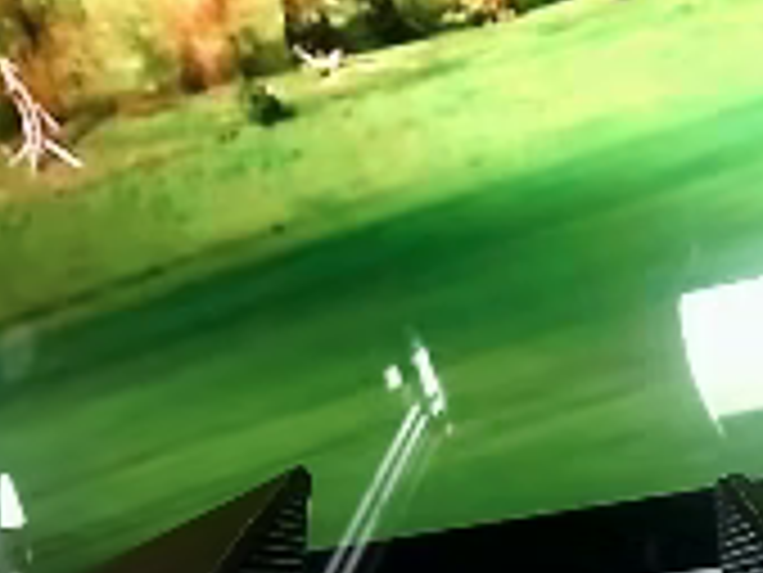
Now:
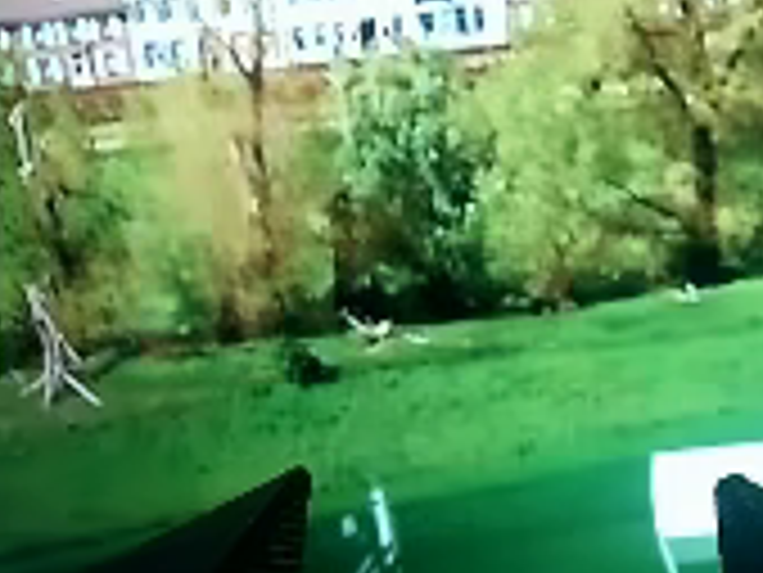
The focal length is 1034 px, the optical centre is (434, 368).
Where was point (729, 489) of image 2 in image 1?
on the gripper
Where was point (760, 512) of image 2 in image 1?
on the gripper
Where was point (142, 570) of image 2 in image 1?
on the gripper
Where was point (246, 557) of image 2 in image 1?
on the gripper
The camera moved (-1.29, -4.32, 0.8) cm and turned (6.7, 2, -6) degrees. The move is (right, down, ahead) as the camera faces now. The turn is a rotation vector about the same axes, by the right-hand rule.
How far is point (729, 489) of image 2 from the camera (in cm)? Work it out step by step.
Match in image 1: it moves with the camera, so can't triangulate
Estimated depth ≈ 16.0 cm
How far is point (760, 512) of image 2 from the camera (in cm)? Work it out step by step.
Match in image 1: it moves with the camera, so can't triangulate
Estimated depth ≈ 14.6 cm
